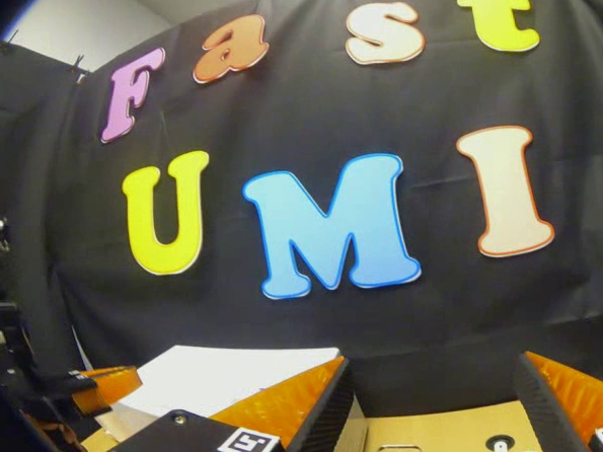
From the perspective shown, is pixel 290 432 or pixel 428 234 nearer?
pixel 290 432

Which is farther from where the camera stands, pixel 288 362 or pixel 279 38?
pixel 279 38

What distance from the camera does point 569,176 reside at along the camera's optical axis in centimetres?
51.1

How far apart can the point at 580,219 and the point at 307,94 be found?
69.9cm

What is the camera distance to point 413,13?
2.083 ft

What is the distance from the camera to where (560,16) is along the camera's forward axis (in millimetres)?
484

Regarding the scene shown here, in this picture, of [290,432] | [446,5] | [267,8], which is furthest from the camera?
[267,8]

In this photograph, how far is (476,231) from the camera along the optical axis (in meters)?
0.59

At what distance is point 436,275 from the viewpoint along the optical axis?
61.7cm

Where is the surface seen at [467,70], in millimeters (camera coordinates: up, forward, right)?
(415, 596, 345)

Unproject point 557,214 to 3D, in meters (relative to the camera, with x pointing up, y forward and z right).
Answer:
(0.029, 0.523, 0.527)

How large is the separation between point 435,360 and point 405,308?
0.15 m

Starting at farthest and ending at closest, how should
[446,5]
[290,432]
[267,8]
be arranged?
[267,8], [446,5], [290,432]

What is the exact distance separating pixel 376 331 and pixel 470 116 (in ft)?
1.88

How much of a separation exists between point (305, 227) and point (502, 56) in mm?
652

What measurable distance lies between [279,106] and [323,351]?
1.962 ft

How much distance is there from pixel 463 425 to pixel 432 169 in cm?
62.6

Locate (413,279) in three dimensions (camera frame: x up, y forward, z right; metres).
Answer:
(-0.126, 0.632, 0.227)

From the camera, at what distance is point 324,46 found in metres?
0.70

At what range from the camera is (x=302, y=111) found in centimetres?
70.6

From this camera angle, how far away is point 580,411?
60 mm

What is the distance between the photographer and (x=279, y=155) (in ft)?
2.36
